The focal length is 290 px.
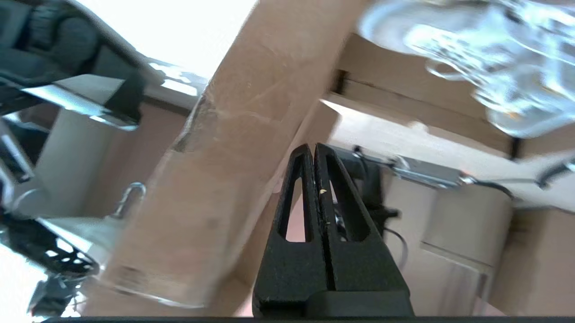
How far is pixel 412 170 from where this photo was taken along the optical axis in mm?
1023

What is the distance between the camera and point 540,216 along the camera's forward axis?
1023 mm
